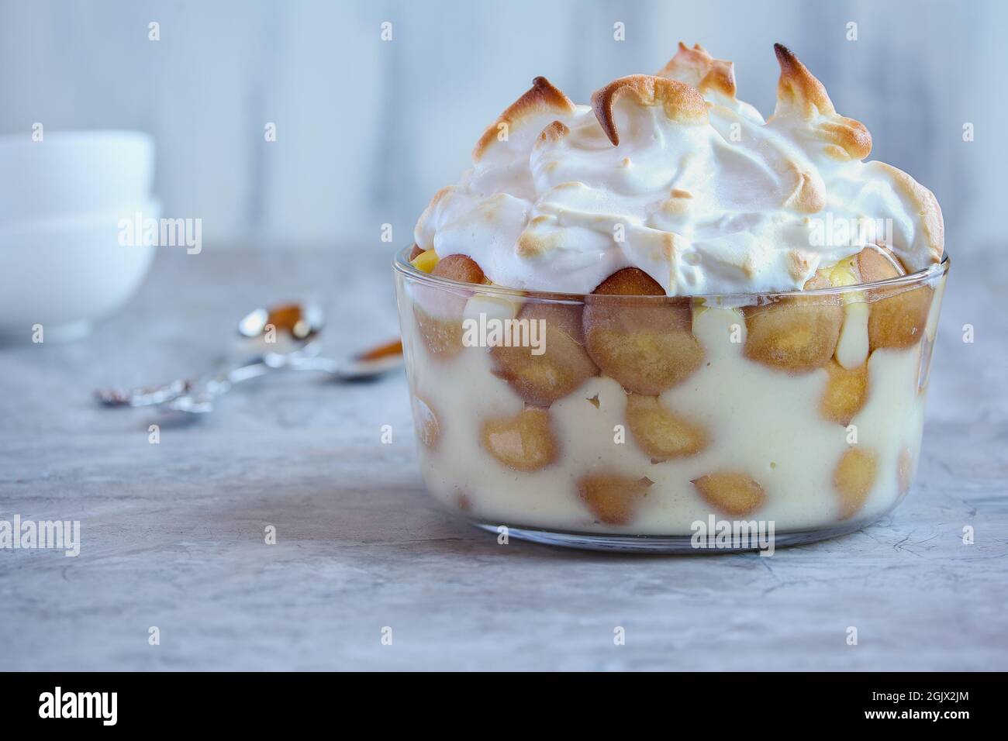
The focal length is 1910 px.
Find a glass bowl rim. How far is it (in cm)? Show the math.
Position in the image: (578, 298)
Endpoints: (392, 265), (944, 273)
Apparent size = √((944 - 392)² + (273 - 265)²) = 552 px
Real size ≈ 19.0 cm
Depth = focal length · real size / apparent size = 1910 · 19.0 / 552 = 65.7 cm
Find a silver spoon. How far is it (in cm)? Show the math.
Position in the image: (270, 355)
Endpoints: (98, 401), (397, 339)
Apparent size = √((397 - 98)² + (401 - 339)²) = 305 px
Real size ≈ 15.2 cm
Depth = focal length · real size / apparent size = 1910 · 15.2 / 305 = 95.2 cm
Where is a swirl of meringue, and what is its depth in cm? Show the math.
Position in the image: (678, 187)
Endpoints: (436, 195), (923, 187)
Apparent size = √((923 - 436)² + (195 - 187)²) = 487 px
Real size ≈ 16.6 cm
Depth = focal length · real size / apparent size = 1910 · 16.6 / 487 = 65.1 cm
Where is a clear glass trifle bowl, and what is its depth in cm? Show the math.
Position in the image: (668, 406)
Endpoints: (414, 406), (923, 406)
Apparent size = 923 - 414 = 509 px
Real size ≈ 16.9 cm
Depth = focal length · real size / apparent size = 1910 · 16.9 / 509 = 63.4 cm
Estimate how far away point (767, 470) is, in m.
0.636
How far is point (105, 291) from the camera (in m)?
1.034
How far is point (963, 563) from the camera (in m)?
0.651
